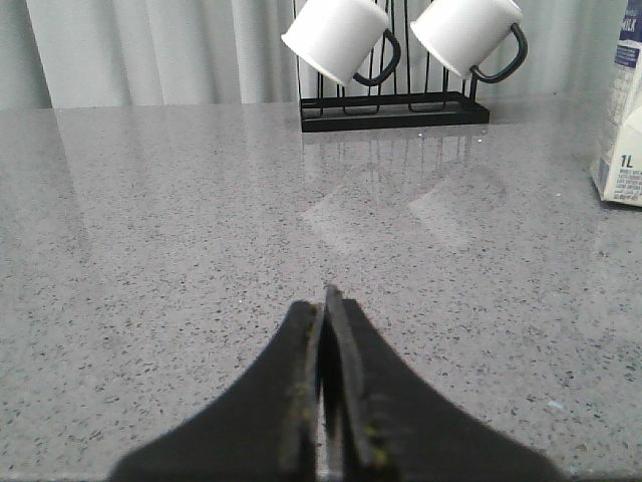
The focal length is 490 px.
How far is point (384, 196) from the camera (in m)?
0.40
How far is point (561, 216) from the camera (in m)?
0.35
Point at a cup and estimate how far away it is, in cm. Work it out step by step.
Position in the image: (459, 30)
Endpoints: (420, 41), (526, 41)
Apparent size = 526 - 420 = 106 px
Real size ~ 11.0 cm
Distance from the camera = focal length * real size / apparent size = 490 * 11.0 / 106 = 50.8 cm
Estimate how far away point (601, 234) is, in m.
0.32
